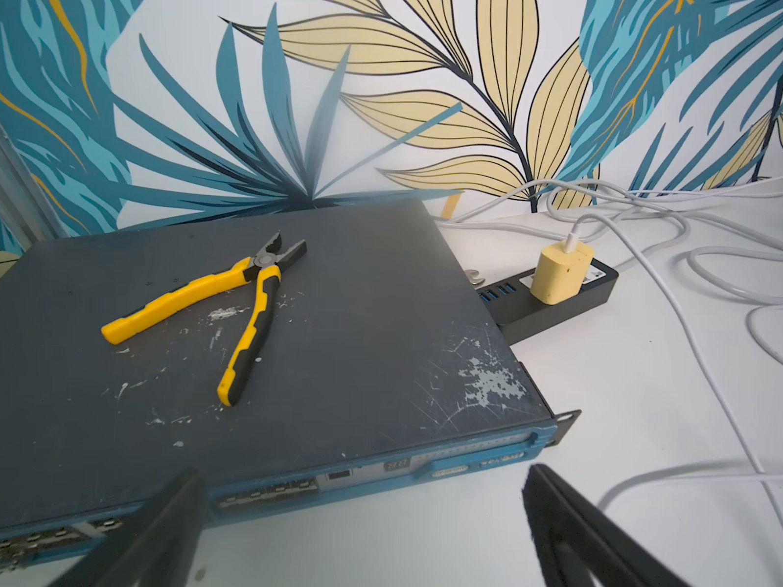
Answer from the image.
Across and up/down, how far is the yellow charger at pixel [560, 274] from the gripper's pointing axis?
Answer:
right by 169 millimeters / down by 26 millimeters
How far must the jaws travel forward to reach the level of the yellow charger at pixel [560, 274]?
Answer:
196 millimeters
